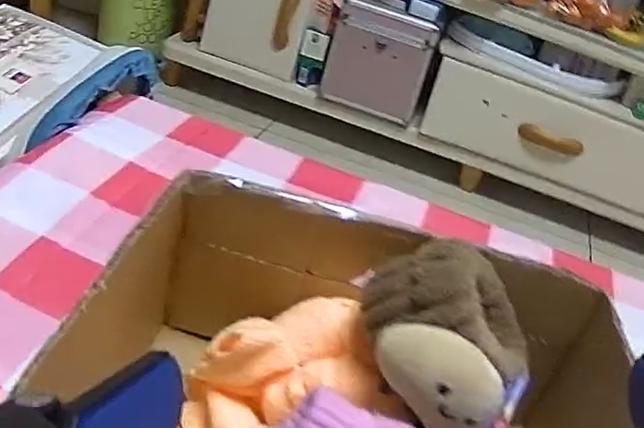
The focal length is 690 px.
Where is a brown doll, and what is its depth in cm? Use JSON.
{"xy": [446, 336], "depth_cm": 23.7}
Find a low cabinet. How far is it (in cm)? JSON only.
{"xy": [552, 142], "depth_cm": 129.9}
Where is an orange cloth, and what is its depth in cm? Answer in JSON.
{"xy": [275, 354], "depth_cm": 26.8}
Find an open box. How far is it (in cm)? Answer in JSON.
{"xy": [109, 290], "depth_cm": 21.7}
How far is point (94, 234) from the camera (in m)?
0.37
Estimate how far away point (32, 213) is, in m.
0.36
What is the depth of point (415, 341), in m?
0.24
